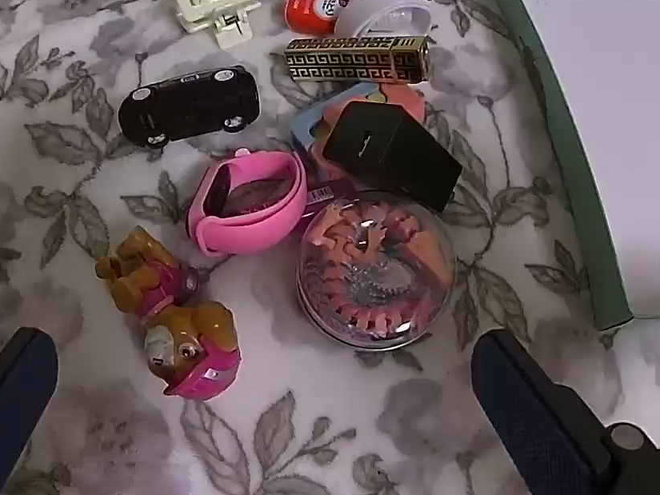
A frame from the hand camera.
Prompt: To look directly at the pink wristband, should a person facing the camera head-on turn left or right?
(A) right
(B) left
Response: (A) right

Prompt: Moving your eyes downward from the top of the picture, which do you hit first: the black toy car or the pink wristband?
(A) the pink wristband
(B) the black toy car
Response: (B) the black toy car

